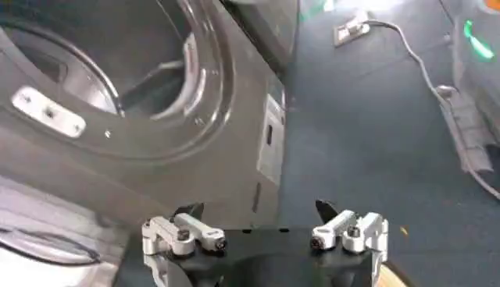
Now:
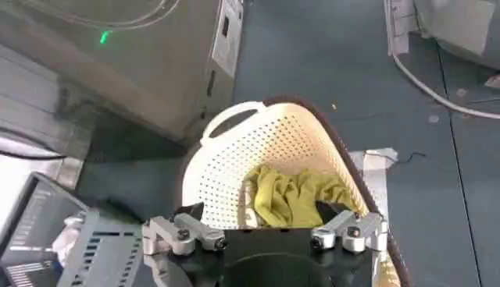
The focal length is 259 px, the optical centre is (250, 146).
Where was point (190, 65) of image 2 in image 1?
[236, 183]
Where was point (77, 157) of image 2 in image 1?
[112, 262]
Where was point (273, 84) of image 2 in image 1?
[325, 197]
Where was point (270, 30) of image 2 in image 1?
[316, 136]
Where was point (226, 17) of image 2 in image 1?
[269, 126]
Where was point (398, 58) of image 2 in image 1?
[478, 176]
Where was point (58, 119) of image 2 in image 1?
[99, 240]
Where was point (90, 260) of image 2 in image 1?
out of view
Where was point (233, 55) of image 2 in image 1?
[278, 162]
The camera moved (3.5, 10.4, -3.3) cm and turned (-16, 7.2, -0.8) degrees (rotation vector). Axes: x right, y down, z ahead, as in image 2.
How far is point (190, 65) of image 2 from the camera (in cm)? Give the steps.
In image 1: (236, 183)
Lens distortion: small
Without the rotation = (236, 183) rotated by (16, -7.2, 0.8) degrees = (203, 110)
Shift in y = 110 - 65 = 45 px
Pixels from centre = 110 - 146 = -36 px
Depth = (focal length · move down - pixels from centre · move ahead) / shift = (259 · 10.4 - (-36) · (-3.3)) / 45 = (2693.6 - 118.8) / 45 = 2574.8 / 45 = 57.2 cm
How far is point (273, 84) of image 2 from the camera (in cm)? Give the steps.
In image 1: (325, 197)
Lens distortion: small
Without the rotation = (325, 197) rotated by (16, -7.2, 0.8) degrees = (290, 124)
Shift in y = 124 - 84 = 40 px
Pixels from centre = 124 - 146 = -22 px
Depth = (focal length · move down - pixels from centre · move ahead) / shift = (259 · 10.4 - (-22) · (-3.3)) / 40 = (2693.6 - 72.6) / 40 = 2621 / 40 = 65.5 cm
